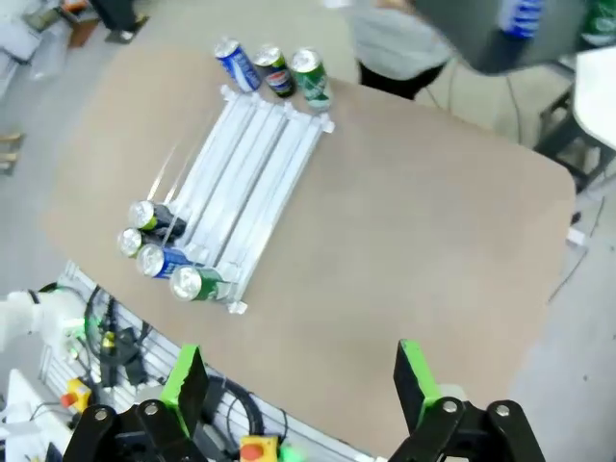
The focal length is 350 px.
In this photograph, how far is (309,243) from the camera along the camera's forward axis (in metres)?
0.594

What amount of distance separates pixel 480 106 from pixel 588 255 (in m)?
0.876

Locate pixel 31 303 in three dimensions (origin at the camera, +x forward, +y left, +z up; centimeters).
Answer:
(67.0, 69.3, -15.9)

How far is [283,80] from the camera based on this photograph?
58.8cm

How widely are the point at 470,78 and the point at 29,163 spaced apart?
10.421ft

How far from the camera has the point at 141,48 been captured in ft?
2.596

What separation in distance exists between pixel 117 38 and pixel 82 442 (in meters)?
2.990

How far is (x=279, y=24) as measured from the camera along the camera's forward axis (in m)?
1.764

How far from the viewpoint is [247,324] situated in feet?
1.956

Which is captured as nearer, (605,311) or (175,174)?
(175,174)

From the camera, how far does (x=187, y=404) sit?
103 millimetres

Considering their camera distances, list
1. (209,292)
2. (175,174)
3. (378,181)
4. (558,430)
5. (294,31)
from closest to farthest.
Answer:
(209,292), (378,181), (175,174), (558,430), (294,31)

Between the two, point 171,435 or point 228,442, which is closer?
point 171,435

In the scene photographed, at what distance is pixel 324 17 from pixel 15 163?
2.772 meters

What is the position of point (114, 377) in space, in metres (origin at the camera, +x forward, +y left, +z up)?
(0.790, 0.522, -0.370)

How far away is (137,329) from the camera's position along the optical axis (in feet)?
2.675

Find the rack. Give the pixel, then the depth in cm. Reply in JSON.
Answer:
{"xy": [251, 184], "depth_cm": 63.0}

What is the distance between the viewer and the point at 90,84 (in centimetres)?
211.4
